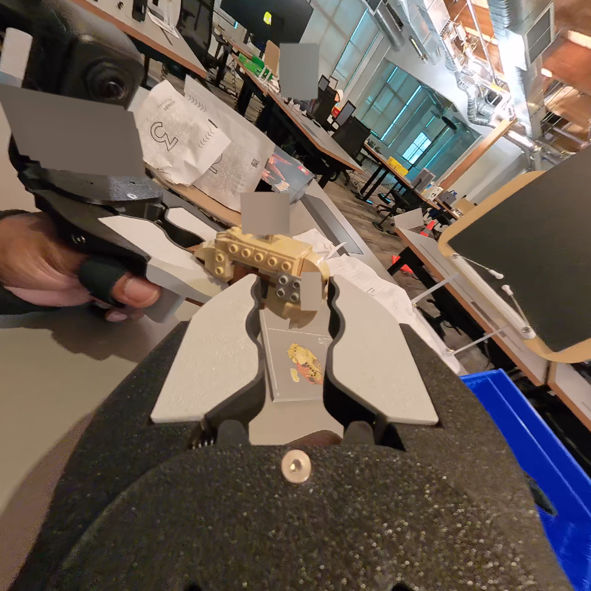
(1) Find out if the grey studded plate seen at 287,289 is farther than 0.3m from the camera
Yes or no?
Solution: no
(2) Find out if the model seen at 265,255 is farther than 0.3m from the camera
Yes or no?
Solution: no
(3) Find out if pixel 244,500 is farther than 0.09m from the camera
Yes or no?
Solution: no
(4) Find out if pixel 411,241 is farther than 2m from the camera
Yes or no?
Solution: no
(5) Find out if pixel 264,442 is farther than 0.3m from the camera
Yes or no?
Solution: no
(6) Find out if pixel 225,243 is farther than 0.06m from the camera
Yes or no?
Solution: yes
